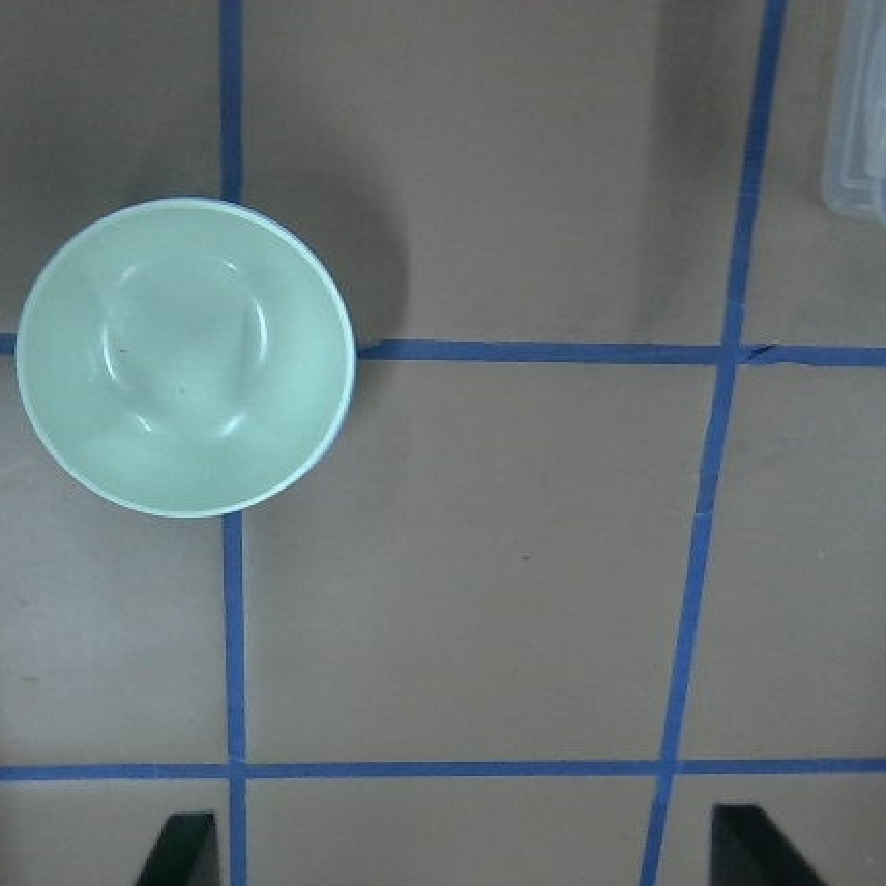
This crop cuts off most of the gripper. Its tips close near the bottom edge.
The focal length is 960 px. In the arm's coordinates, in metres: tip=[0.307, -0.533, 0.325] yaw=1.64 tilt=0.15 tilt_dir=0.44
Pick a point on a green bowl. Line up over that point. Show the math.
Green bowl: at (185, 332)
Going straight down, the gripper lands at: (375, 444)
Offset right in the image ≈ -0.088 m
Offset up in the image ≈ 0.060 m
Image right, in the arm's axes = (cos(yaw), sin(yaw)) = (cos(1.64), sin(1.64)) = (-0.069, 0.998)
Image up, in the arm's axes = (-sin(yaw), cos(yaw)) = (-0.998, -0.069)
Move = offset right · image right + offset up · image up = -0.088 · (-0.069, 0.998) + 0.060 · (-0.998, -0.069) = (-0.054, -0.092) m
Target = tip + move = (0.307, -0.533) + (-0.054, -0.092) = (0.253, -0.625) m
Length of the move = √((-0.054)² + (-0.092)²) = 0.107 m
Already lined up (within 0.02 m)? 0.107 ≥ 0.02, so no
